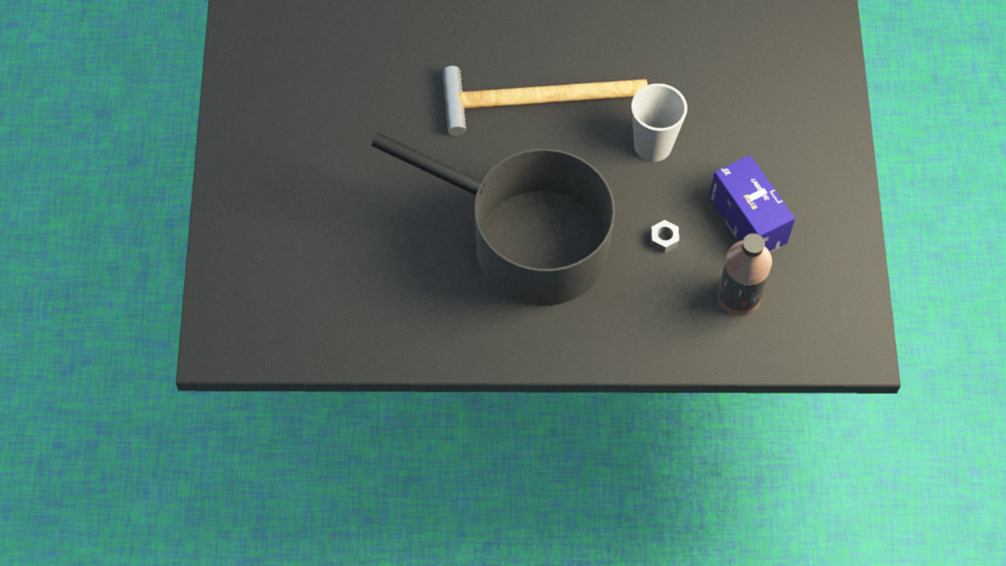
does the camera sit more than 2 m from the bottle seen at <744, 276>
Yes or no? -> yes
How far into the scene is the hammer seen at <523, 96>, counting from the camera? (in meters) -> 2.82 m
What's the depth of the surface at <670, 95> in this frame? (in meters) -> 2.74 m
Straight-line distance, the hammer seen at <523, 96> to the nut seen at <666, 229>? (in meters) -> 0.31 m
